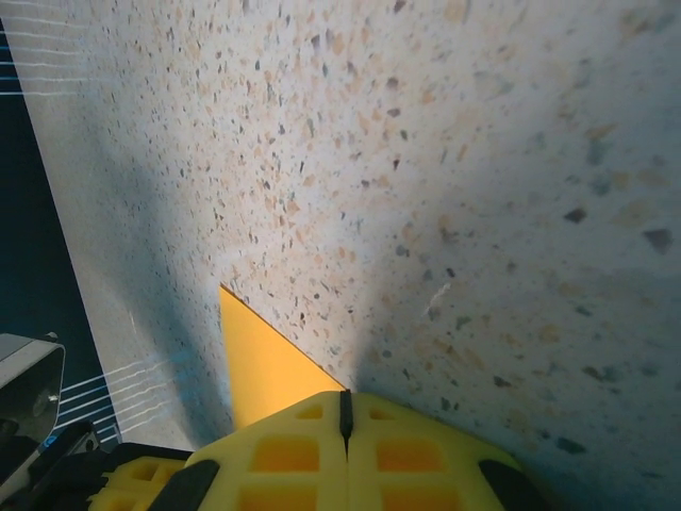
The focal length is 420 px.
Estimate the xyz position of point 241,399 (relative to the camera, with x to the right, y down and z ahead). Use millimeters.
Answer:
(-39, 54, 160)

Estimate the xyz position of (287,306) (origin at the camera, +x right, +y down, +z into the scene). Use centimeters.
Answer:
(-1.4, 1.2, 11.1)

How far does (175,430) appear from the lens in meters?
0.281

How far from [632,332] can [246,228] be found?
95mm

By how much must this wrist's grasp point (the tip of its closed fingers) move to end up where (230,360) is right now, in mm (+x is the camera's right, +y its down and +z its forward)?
(-44, 3, 64)

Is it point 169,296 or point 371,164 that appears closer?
point 371,164

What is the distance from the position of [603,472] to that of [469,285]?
3.0 cm

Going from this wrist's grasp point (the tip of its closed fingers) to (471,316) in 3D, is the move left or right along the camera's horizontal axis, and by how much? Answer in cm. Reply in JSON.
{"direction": "right", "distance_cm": 1.9}

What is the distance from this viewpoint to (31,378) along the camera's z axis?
0.152 metres

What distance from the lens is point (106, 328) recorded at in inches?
17.33

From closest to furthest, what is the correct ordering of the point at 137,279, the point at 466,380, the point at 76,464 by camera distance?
1. the point at 466,380
2. the point at 76,464
3. the point at 137,279

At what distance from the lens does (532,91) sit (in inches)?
1.95

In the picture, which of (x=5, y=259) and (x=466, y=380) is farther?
(x=5, y=259)

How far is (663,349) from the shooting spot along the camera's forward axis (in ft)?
0.150

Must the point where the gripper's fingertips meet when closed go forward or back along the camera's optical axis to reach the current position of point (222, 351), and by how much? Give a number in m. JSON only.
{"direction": "forward", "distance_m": 0.068}

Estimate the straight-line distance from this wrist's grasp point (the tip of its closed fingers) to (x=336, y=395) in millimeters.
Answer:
9

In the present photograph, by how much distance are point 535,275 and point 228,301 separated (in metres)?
0.110

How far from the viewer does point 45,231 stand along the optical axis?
57.5cm

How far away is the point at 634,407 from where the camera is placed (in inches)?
1.95

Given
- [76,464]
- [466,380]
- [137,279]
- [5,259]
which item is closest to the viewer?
[466,380]

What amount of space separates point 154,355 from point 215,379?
0.371ft

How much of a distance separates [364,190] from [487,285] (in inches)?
1.12

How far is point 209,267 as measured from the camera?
14.9 centimetres

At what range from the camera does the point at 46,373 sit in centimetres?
16.1

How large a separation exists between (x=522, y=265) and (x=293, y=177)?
0.055 m

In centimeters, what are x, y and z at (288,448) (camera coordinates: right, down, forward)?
(-0.9, 3.2, 7.0)

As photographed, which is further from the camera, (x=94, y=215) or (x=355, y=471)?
(x=94, y=215)
